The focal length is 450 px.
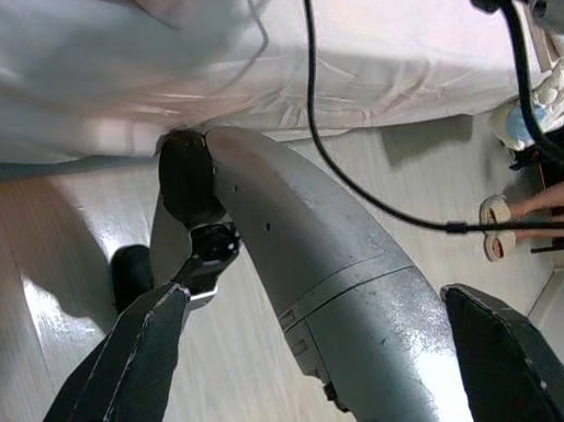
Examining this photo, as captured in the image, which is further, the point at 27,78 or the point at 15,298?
the point at 15,298

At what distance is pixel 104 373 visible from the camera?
75 millimetres

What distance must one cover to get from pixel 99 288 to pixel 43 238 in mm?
102

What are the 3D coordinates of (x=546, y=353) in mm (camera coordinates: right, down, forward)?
(49, 26, 81)

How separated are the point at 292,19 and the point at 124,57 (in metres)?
0.11

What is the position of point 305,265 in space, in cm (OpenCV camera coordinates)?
(1.3, 3.2, 25.7)

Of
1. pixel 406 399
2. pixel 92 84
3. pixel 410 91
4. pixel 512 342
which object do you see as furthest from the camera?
pixel 410 91

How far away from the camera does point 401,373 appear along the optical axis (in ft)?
0.66

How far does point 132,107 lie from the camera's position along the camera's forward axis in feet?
1.04

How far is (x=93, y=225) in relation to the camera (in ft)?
2.07

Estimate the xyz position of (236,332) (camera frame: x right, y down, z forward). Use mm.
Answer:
(-81, 215, 781)

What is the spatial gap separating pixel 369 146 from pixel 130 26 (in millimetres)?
909

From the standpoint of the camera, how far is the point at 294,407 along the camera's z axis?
0.84 metres

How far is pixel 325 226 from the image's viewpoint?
265 mm

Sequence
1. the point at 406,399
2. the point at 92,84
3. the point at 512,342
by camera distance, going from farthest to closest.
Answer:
1. the point at 92,84
2. the point at 406,399
3. the point at 512,342

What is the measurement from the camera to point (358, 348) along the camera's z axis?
217 mm

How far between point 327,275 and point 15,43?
19.4 cm

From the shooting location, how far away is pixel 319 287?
245mm

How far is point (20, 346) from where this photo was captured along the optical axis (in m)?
0.55

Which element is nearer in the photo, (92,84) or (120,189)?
(92,84)

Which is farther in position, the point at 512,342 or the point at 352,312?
the point at 352,312

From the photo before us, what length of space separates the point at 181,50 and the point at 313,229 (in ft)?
0.45

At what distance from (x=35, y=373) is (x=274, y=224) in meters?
0.45
